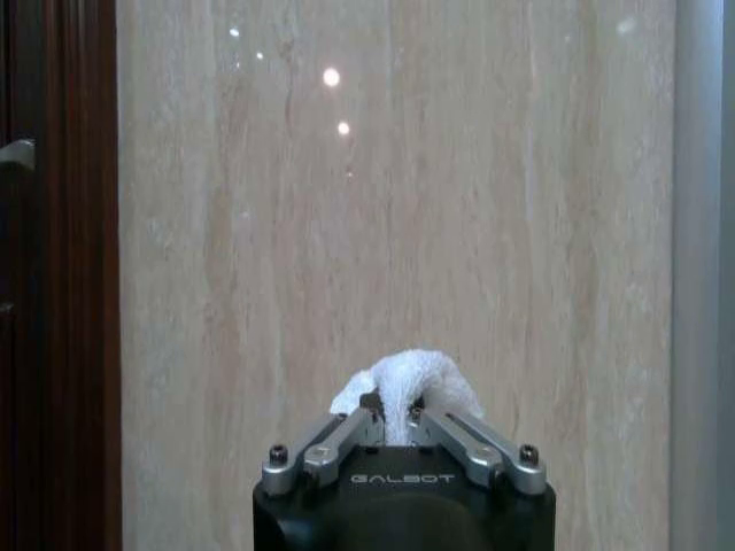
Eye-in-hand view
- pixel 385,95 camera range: 0.316 m
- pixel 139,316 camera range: 0.315 m
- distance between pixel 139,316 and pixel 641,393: 0.432 m
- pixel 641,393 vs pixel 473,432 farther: pixel 641,393
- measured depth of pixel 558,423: 0.315 m
